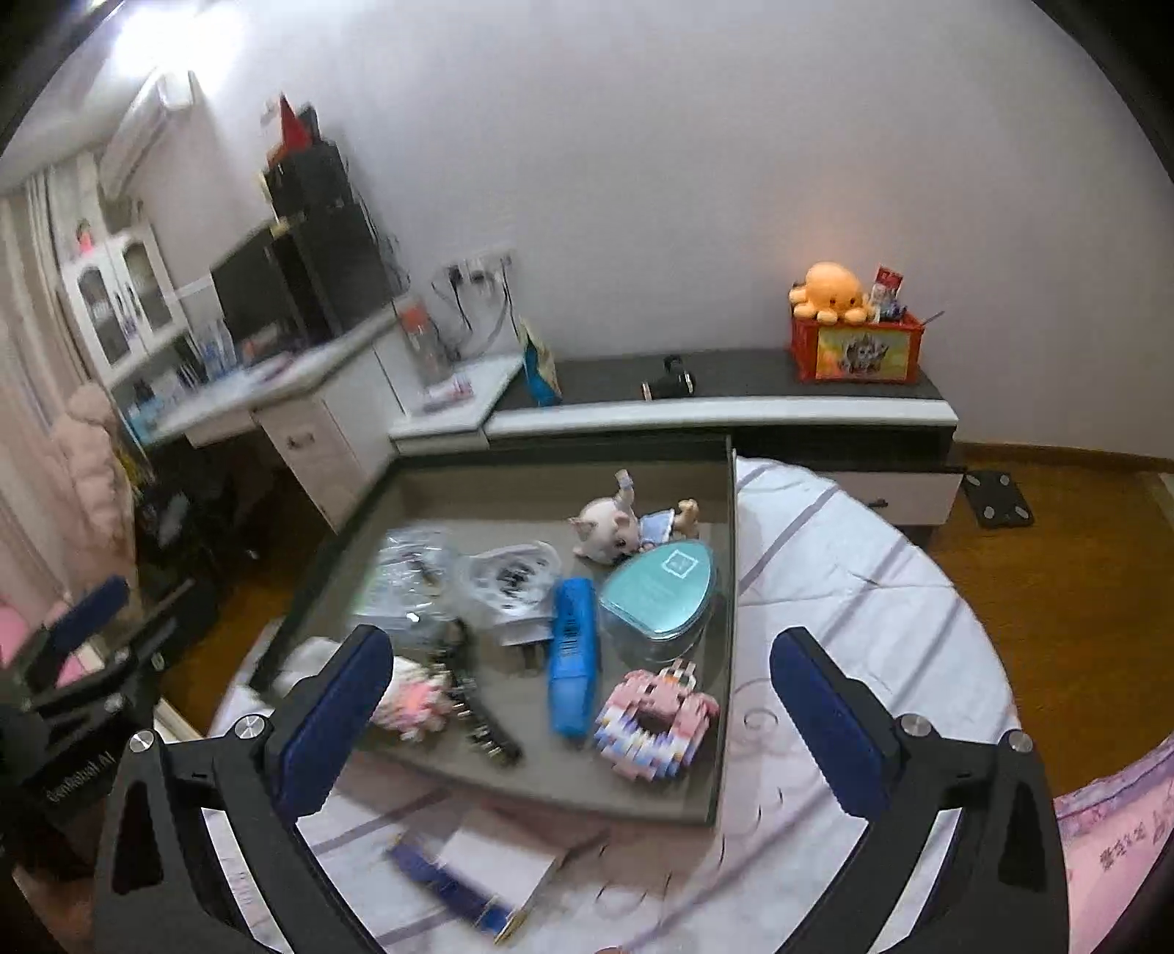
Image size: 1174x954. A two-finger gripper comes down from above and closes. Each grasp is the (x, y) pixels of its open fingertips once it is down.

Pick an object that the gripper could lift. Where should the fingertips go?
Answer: [[579, 779], [610, 859]]

